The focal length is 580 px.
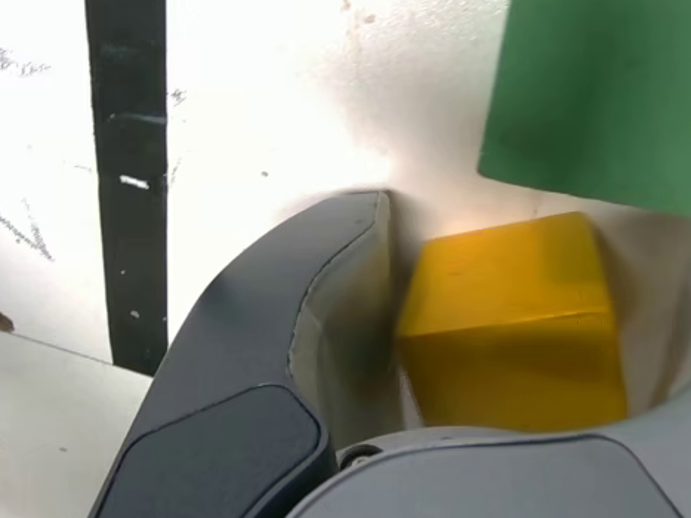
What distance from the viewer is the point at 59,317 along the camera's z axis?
18.8 centimetres

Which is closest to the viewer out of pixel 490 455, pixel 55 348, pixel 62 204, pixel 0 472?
pixel 490 455

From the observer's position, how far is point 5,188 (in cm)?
16.8

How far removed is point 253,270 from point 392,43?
0.059 m

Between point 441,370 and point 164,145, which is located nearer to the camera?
point 441,370

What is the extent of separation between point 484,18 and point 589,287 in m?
0.058

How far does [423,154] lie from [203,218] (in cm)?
6.2

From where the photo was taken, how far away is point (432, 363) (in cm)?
11.1

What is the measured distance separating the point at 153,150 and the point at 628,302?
0.408ft

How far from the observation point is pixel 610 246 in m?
0.131

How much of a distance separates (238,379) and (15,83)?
0.385ft

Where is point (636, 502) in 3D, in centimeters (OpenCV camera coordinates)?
(2.7, 2.3, 5.2)

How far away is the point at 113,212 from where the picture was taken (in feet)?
0.533

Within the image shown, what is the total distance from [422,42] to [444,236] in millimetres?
46

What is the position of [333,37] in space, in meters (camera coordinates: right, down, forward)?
(-0.002, -0.048, 0.125)

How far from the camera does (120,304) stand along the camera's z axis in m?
0.179

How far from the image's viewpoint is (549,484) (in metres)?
0.054

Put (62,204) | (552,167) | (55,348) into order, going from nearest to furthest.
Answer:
(552,167)
(62,204)
(55,348)

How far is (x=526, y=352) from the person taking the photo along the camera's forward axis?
104mm

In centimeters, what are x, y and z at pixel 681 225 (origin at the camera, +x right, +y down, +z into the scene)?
(7.6, -0.7, 12.5)

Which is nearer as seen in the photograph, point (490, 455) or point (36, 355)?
point (490, 455)

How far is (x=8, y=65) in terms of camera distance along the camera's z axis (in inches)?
5.83
